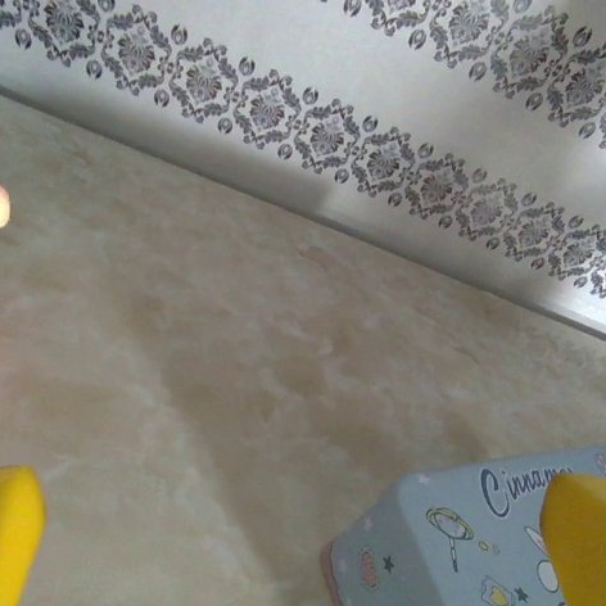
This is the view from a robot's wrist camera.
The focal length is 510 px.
Counting only the direction the gripper points, the pale blue cartoon tin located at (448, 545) is ahead of the jaw tips by 0.070 m.
